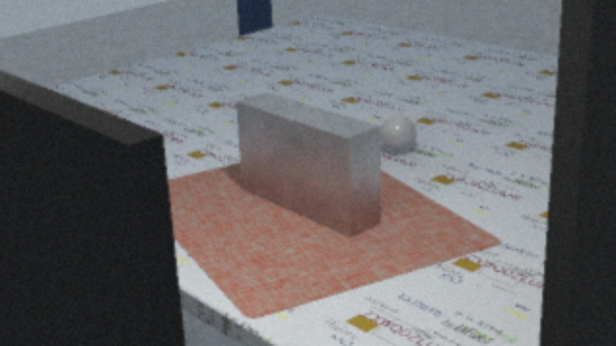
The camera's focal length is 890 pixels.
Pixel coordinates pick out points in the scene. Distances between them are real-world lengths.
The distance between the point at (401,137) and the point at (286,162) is 241 mm.
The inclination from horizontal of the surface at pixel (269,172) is 90°.
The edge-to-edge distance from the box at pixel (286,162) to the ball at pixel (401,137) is 173 mm.
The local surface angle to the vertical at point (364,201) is 0°.
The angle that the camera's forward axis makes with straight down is 67°.
